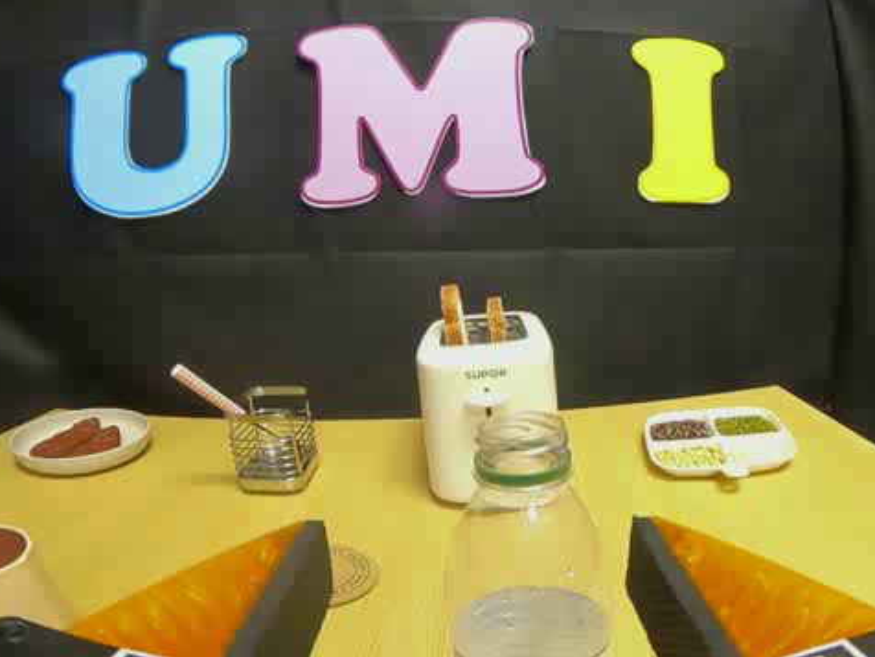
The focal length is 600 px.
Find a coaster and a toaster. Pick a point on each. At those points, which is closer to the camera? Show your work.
Coaster: pixel (352, 567), depth ~ 39.6 cm
Toaster: pixel (482, 378), depth ~ 48.9 cm
Comparison: 39.6 < 48.9
Closer to the camera: coaster
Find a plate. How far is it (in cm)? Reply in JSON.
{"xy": [57, 420], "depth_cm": 63.9}
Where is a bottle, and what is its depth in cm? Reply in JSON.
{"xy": [522, 553], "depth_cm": 16.5}
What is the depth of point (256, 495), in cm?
52.0
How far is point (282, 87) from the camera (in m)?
0.79
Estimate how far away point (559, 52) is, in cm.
80.8
